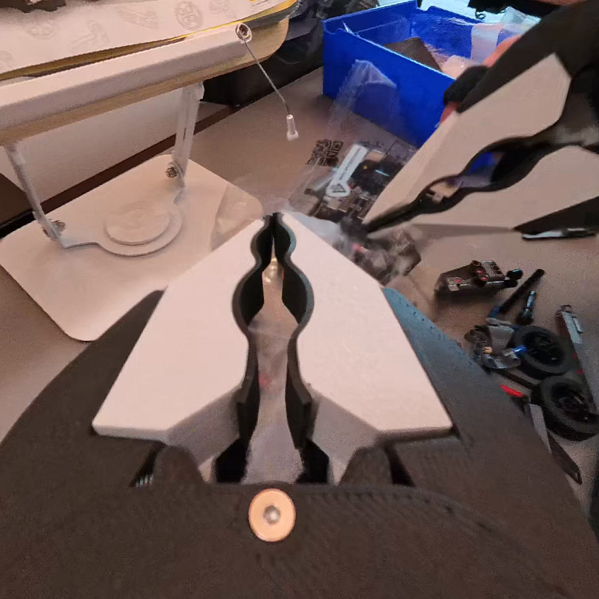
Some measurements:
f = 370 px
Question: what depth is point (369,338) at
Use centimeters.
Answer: Approx. 8.4 centimeters.

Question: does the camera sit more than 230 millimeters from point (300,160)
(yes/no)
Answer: Yes.

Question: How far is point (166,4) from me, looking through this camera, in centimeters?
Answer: Approx. 21.6 centimeters.

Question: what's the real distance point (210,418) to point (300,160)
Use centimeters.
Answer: Approx. 43.5 centimeters.

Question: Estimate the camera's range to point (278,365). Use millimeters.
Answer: Approx. 297 millimeters.

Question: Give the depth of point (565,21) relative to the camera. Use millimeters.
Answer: Approx. 143 millimeters.

